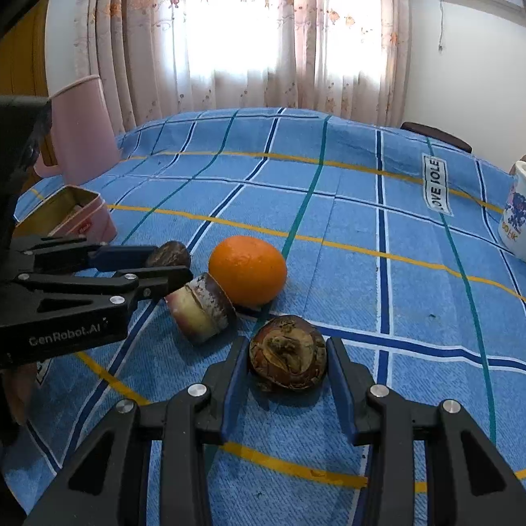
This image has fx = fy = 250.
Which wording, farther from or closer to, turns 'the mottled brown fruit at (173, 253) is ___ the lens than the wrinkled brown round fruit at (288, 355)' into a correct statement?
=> farther from
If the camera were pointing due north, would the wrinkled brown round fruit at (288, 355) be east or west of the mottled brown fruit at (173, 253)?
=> east
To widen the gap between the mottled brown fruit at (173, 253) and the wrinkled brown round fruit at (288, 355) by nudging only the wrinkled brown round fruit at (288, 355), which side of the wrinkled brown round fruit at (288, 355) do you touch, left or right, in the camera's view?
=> left
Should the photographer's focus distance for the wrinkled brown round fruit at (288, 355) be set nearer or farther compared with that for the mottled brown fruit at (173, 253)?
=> nearer
